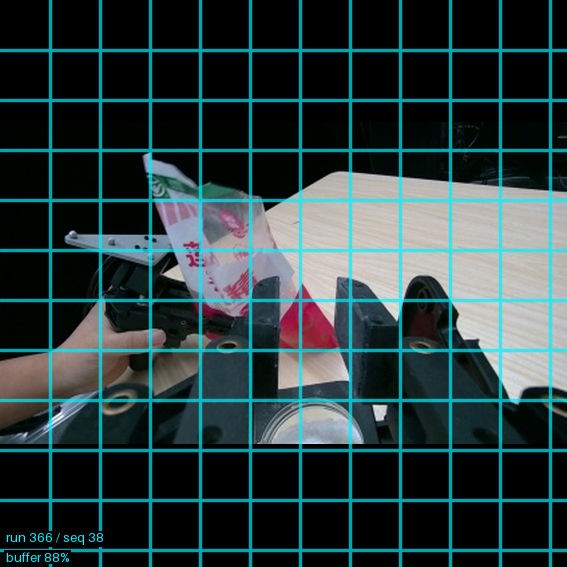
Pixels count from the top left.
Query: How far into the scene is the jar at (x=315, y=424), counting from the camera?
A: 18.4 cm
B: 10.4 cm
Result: A
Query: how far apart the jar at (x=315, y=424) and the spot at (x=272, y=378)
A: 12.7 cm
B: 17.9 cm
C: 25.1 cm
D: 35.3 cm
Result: A
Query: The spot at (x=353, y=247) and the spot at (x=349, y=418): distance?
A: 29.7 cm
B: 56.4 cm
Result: A
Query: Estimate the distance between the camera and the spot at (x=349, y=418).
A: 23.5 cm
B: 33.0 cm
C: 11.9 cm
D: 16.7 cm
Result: D
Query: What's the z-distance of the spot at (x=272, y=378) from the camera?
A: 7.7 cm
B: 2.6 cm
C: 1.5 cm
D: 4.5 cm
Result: A
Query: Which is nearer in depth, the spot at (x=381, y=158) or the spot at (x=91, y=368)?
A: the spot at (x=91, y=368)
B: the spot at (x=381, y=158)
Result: A
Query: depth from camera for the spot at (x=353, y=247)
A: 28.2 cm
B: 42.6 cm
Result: B
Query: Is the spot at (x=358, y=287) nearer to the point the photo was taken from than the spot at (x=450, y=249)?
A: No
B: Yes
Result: B
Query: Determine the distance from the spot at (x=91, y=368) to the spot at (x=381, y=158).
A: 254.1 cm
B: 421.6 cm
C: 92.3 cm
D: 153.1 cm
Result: D
